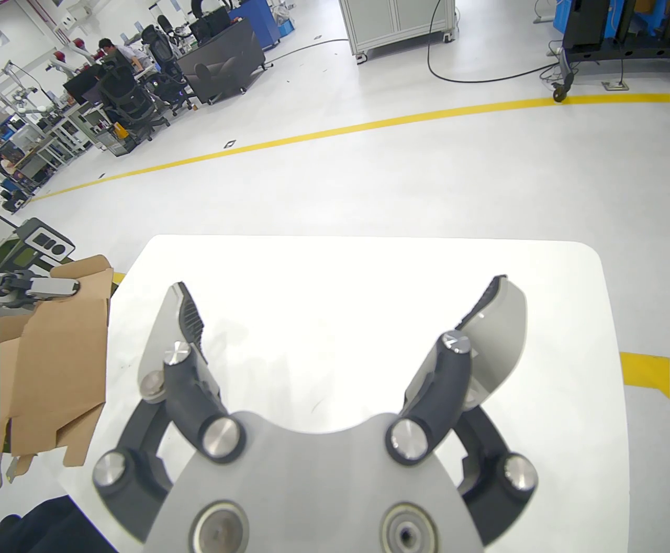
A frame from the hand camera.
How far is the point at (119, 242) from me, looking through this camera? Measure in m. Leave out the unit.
2.10
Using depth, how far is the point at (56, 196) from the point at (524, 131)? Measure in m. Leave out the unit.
5.60
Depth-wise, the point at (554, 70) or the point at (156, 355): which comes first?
point at (156, 355)
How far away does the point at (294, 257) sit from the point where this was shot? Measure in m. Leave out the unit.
0.51
